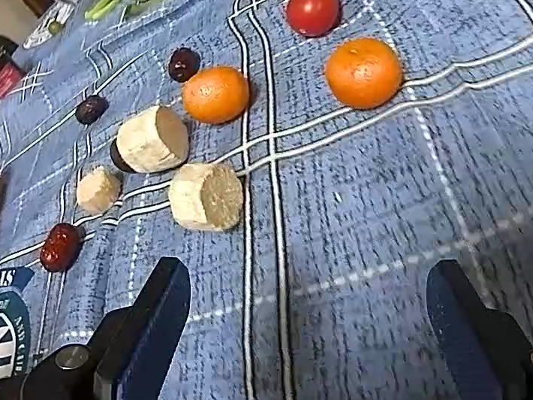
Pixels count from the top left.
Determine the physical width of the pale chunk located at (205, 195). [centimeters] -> 3.3
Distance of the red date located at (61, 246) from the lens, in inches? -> 9.5
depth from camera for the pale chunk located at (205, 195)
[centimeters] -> 19.1
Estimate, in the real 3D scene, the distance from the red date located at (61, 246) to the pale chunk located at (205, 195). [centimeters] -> 12.2
